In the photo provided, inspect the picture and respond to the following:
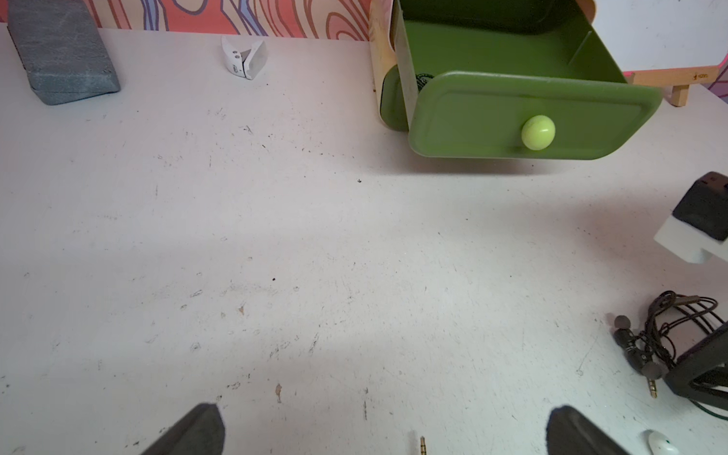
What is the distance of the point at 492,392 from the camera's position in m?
0.215

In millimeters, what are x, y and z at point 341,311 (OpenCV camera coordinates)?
(-16, 59, 245)

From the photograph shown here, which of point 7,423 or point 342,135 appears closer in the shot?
point 7,423

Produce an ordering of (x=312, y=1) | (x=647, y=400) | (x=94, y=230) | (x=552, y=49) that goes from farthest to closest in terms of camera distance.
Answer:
(x=312, y=1), (x=552, y=49), (x=94, y=230), (x=647, y=400)

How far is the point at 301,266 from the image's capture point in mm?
266

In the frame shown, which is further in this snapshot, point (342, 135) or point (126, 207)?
point (342, 135)

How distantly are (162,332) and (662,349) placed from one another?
1.220ft

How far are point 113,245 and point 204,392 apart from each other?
0.138 m

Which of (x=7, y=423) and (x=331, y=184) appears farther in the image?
(x=331, y=184)

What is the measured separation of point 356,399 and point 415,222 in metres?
0.154

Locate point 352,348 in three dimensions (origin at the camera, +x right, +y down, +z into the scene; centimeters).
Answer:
(-0.7, 8.0, 22.8)

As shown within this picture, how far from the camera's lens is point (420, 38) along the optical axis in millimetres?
336

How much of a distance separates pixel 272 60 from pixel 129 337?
1.191 ft

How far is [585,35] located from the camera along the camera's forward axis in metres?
0.313

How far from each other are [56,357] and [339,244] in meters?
0.192

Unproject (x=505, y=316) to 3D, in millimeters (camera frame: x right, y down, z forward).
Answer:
(115, 68, 250)

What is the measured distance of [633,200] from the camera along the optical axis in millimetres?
350

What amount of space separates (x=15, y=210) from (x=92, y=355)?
14.7 centimetres

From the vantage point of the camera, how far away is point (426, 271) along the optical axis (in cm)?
27.2

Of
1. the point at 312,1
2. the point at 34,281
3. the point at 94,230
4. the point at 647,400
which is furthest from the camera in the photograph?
the point at 312,1

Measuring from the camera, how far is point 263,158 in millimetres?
339

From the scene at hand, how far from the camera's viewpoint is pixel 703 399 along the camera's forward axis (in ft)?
0.649

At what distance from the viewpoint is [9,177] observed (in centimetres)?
29.8
